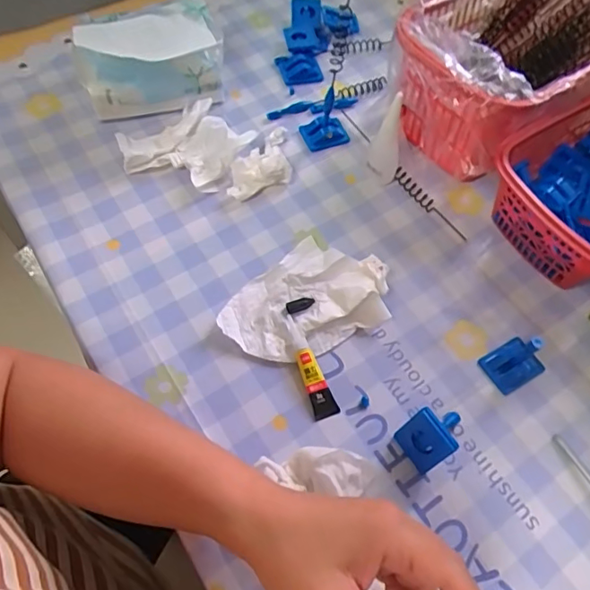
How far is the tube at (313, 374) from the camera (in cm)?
40.4
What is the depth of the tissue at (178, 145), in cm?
49.3
